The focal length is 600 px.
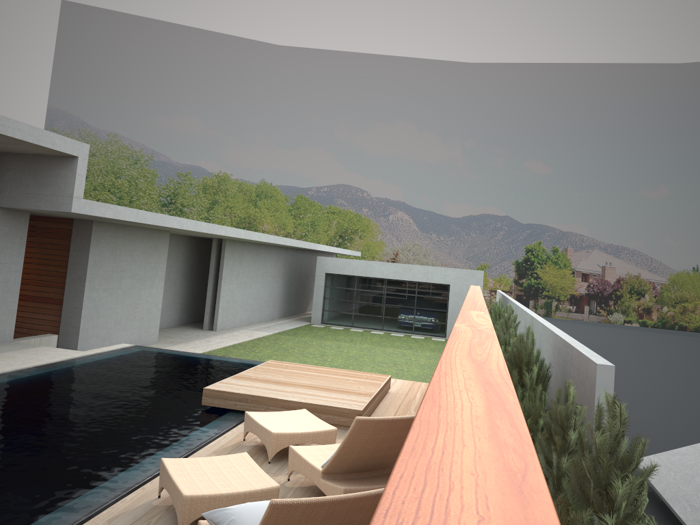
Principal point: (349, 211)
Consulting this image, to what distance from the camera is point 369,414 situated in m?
7.59

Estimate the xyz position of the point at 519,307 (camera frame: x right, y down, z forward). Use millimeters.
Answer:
(4997, 2809, 17770)

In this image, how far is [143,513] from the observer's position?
4.39m

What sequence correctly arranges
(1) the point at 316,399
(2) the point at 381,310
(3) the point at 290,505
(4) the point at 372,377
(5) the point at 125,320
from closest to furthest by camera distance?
(3) the point at 290,505
(1) the point at 316,399
(4) the point at 372,377
(5) the point at 125,320
(2) the point at 381,310

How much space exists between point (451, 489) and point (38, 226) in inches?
577

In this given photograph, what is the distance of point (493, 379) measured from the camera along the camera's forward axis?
116 centimetres

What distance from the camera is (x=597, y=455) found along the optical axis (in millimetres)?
3423

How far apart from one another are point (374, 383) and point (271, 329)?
13031mm

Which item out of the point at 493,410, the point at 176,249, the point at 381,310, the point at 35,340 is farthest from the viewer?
the point at 381,310

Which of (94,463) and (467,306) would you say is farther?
(94,463)

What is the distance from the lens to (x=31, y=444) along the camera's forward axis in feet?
18.5

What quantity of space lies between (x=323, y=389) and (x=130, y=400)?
2437 millimetres

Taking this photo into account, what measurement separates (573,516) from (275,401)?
4.51 metres

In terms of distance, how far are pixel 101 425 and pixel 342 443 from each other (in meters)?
3.22

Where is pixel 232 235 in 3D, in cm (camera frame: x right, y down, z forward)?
(-318, 64, 1638)

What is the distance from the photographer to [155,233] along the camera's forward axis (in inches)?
603

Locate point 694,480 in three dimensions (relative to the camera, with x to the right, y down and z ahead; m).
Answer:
(4.83, 3.76, 8.47)

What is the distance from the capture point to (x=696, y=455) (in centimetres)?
928

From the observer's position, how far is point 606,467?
336cm

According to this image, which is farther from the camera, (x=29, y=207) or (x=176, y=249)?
(x=176, y=249)

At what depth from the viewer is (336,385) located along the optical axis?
8.30 m

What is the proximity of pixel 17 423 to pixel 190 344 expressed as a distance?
10119mm

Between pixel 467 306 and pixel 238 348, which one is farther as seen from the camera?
pixel 238 348
